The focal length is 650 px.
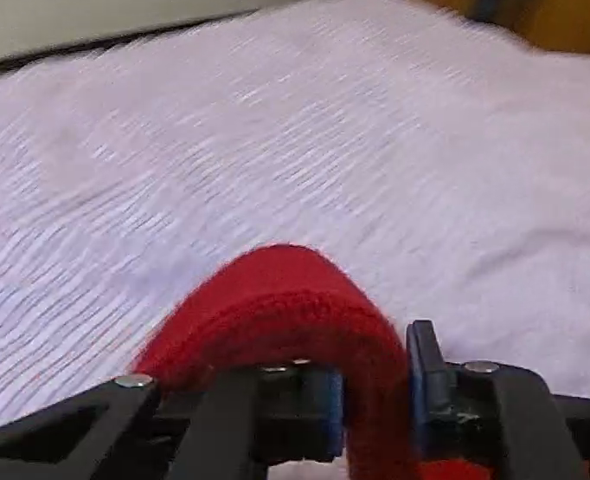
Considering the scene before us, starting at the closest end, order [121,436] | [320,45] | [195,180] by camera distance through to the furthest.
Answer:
[121,436], [195,180], [320,45]

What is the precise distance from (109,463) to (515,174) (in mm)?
649

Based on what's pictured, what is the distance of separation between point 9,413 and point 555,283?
40.9 centimetres

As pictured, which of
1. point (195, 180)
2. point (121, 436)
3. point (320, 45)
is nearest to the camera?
point (121, 436)

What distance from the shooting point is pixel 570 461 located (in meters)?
0.07

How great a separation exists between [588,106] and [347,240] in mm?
758

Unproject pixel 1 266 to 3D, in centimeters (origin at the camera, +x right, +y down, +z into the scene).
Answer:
(-17.3, 1.7, 35.4)

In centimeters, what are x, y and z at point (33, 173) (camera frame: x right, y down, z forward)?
(-18.8, -4.4, 43.4)

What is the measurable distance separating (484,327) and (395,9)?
3.570 feet

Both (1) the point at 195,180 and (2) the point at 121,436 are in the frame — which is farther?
(1) the point at 195,180

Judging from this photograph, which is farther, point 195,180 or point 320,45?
point 320,45

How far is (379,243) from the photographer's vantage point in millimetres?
482

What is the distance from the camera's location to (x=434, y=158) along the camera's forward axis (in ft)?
2.13

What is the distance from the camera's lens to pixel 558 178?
692 millimetres

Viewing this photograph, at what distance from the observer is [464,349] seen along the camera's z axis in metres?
0.36

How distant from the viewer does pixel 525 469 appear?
7.2 cm

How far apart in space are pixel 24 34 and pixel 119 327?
1.62 m

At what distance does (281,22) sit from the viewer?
3.183ft

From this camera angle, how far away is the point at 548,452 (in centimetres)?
7.6

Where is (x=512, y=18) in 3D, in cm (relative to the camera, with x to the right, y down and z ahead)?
(98.3, -101.6, 272.8)

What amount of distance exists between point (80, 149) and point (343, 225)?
0.21 meters

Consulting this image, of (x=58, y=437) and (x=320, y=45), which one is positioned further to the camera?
(x=320, y=45)

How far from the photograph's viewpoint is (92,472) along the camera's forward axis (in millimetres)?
75
